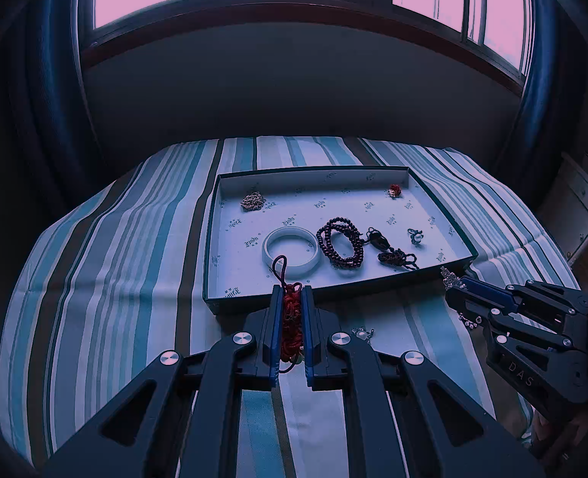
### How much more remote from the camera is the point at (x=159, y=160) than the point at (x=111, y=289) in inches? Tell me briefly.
Roughly 10.1 inches farther from the camera.

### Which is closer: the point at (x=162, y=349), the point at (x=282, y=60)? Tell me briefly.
The point at (x=162, y=349).

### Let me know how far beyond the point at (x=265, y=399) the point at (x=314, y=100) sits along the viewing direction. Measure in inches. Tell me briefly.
Around 20.6 inches, I think.

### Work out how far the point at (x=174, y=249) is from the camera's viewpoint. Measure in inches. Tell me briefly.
I'd estimate 10.9 inches.

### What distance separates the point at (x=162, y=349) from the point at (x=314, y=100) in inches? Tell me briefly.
Around 31.1 inches, point to point.

